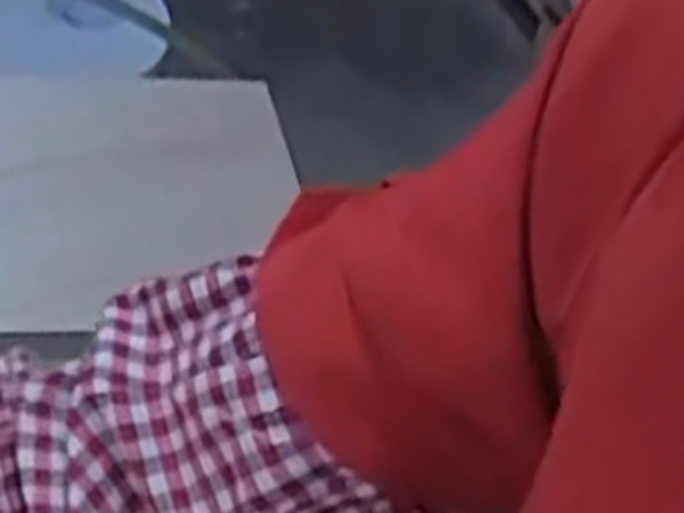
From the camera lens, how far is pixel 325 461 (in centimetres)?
31.2

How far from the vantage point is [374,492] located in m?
0.315

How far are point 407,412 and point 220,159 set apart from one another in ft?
1.300

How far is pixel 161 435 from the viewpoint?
1.118 feet

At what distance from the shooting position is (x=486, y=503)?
319 mm

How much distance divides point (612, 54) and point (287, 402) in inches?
4.29

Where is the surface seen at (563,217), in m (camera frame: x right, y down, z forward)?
(0.041, -0.007, 0.266)

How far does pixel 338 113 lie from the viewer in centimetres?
208.3

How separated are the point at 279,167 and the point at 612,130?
42.9cm

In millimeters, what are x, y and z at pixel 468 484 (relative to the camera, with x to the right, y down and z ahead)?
(29, 53, 314)

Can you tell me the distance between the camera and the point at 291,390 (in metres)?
0.316

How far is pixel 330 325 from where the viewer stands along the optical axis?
0.314 m

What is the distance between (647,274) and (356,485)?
0.342ft

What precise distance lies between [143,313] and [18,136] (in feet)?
1.052

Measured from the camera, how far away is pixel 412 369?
0.972 feet

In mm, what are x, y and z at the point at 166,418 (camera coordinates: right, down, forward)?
(-46, 43, 343)

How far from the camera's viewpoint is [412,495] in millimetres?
314
